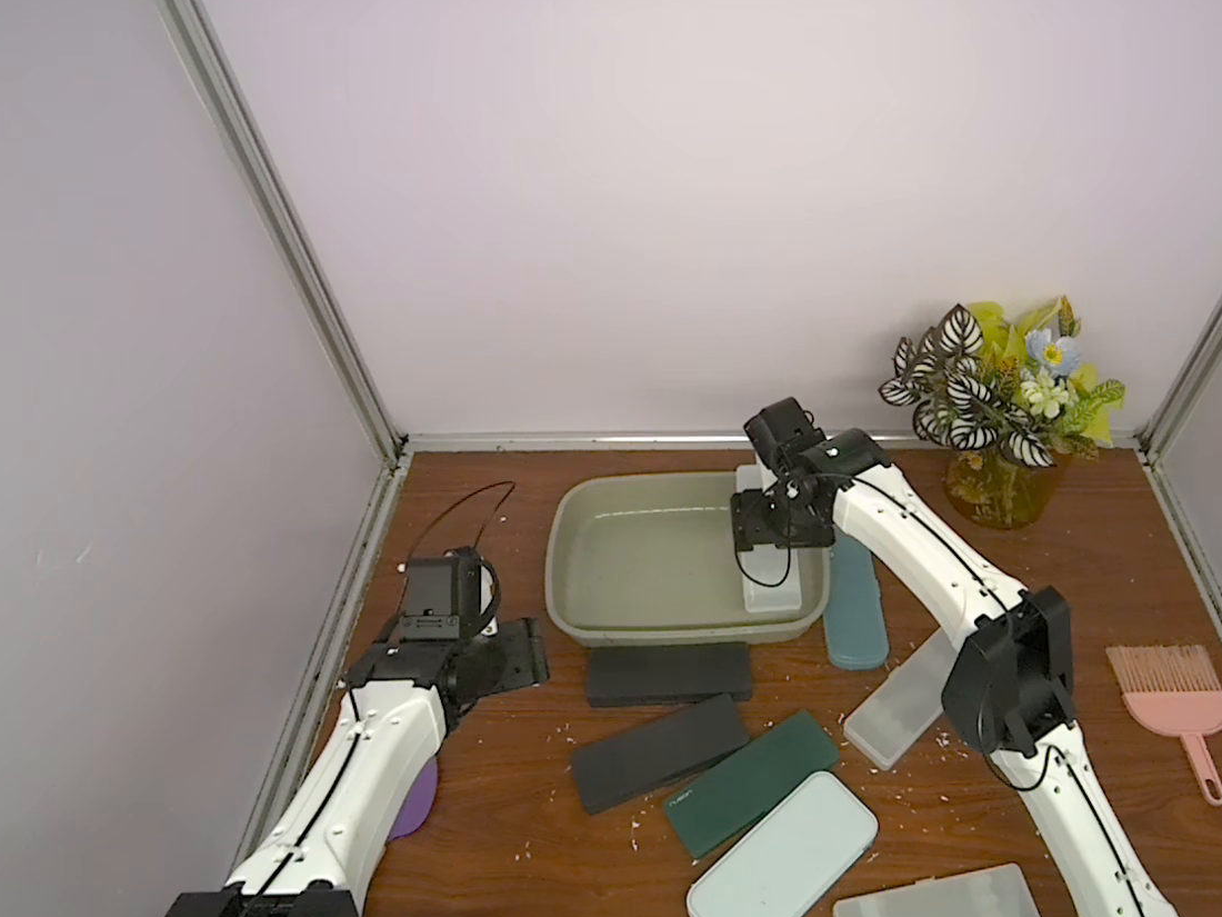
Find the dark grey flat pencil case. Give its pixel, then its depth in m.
(658, 674), 0.987 m
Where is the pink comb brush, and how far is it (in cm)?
(1168, 690), 96.3 cm
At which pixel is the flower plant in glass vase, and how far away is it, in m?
(1011, 410), 0.921 m
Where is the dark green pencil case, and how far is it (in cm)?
(750, 780), 88.4 cm
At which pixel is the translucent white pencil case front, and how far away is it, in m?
(950, 915), 0.799 m
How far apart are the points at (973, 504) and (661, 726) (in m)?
0.529
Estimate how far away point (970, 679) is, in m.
0.633
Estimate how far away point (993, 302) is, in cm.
108.0
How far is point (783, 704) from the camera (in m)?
0.965
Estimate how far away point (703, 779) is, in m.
0.885
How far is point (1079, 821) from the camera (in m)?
0.655
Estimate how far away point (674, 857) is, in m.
0.853
